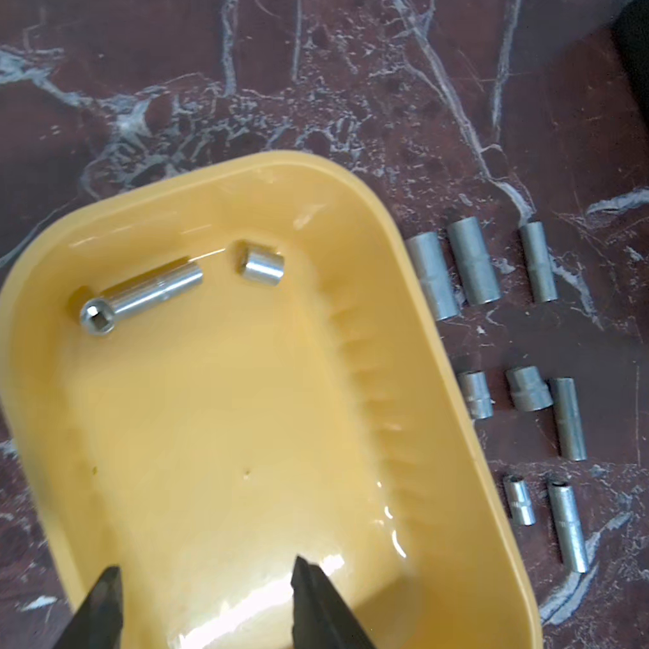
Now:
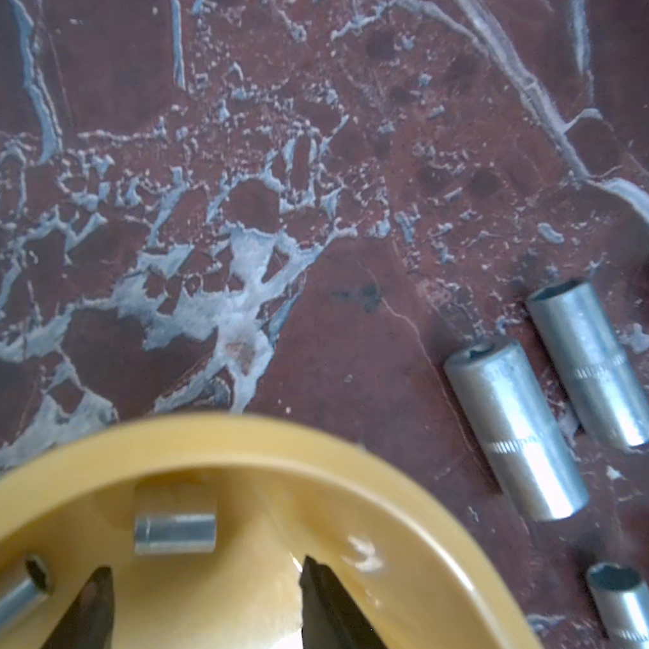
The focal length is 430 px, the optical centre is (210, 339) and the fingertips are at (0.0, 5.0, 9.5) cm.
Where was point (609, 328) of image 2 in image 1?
[485, 245]
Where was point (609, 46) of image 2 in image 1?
[510, 117]
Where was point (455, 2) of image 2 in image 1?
[434, 75]
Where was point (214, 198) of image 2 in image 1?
[300, 135]
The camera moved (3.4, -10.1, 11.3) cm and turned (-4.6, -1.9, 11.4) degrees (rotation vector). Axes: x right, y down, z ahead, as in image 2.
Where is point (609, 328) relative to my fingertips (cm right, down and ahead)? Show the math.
Match in image 1: (485, 245)
Lens distortion: small
Corrected for the turn = (485, 245) rotated by (4.6, 1.9, -11.4) degrees = (484, 149)
Shift in y = 149 - 328 = -179 px
Pixels from centre = 149 - 339 = -190 px
Depth = (focal length * move down - pixels from centre * move ahead) / shift = (430 * (-10.1) - (-190) * 11.3) / (-179) = (-4343 - (-2147)) / (-179) = -2196 / (-179) = 12.3 cm
Right of the camera = (x - centre x) * depth / focal length = (609 - 210) * 12.3 / 430 = 11.4 cm
Down from the camera = (y - centre y) * depth / focal length = (328 - 339) * 12.3 / 430 = -0.3 cm
From the fingertips = (right, down, depth) - fingertips = (11.4, -0.3, 12.3) - (0.0, 5.0, 9.5) = (11.4, -5.3, 2.8) cm
Between the fingers? no
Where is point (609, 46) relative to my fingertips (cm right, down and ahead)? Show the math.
Match in image 1: (510, 117)
Lens distortion: small
Corrected for the turn = (510, 117) rotated by (4.6, 1.9, -11.4) degrees = (491, 4)
Shift in x = 491 - 609 = -118 px
Pixels from centre = 491 - 210 = 281 px
Depth = (focal length * move right - pixels from centre * move ahead) / shift = (430 * 3.4 - 281 * 11.3) / (-118) = (1462 - 3175.3) / (-118) = -1713.3 / (-118) = 14.5 cm
Right of the camera ~ 13.5 cm
Down from the camera ~ -9.3 cm
From the fingertips = (right, down, depth) - fingertips = (13.5, -9.3, 14.5) - (0.0, 5.0, 9.5) = (13.5, -14.3, 5.0) cm
Between the fingers? no
